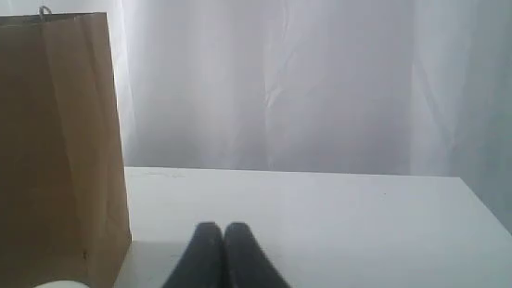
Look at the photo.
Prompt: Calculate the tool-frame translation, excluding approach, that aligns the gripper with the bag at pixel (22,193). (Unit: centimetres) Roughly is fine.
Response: Move 16 centimetres left and 10 centimetres down.

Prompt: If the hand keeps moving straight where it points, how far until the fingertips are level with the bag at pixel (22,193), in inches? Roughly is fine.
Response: Estimated 10 inches.

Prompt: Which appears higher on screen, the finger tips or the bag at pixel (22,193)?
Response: The bag at pixel (22,193) is higher in the camera image.

